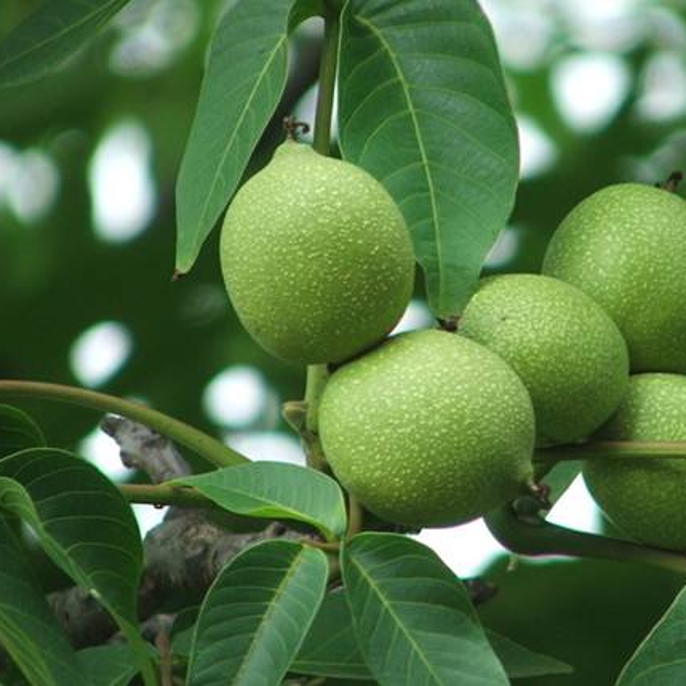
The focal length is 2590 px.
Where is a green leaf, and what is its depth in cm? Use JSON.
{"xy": [350, 662], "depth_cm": 60.1}
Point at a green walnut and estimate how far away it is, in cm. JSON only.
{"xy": [315, 258], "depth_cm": 59.0}
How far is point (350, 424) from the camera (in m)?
0.586
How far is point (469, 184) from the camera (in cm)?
61.3
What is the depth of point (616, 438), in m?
0.641
